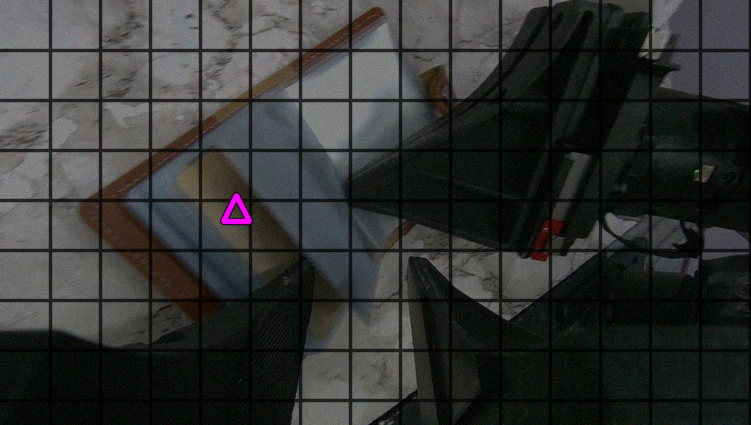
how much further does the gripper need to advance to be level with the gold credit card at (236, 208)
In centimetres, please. The gold credit card at (236, 208): 1.5 centimeters.
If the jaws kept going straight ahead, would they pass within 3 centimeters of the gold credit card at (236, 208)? no
